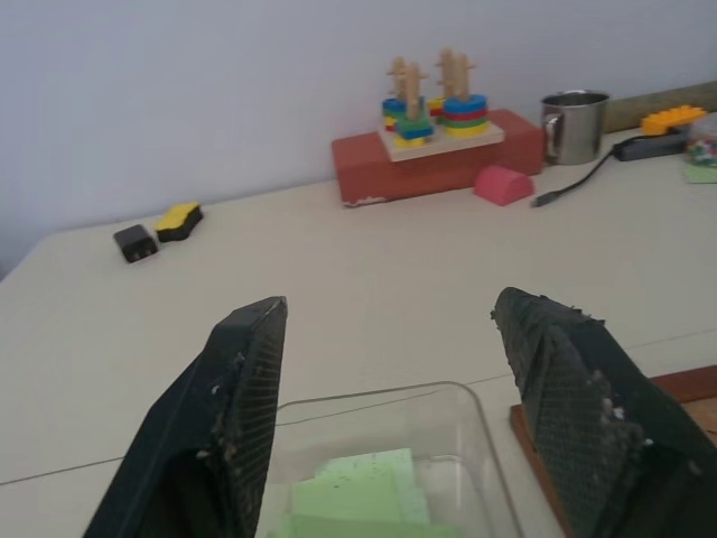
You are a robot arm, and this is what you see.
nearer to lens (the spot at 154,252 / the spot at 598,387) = The spot at 598,387.
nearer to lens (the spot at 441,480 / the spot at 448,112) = The spot at 441,480.
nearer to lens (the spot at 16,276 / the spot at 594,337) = The spot at 594,337.
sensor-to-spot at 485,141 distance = 51.2 cm.
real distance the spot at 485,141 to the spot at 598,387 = 49.3 cm.
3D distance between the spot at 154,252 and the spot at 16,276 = 17.9 cm.
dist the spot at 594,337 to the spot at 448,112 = 49.0 cm.
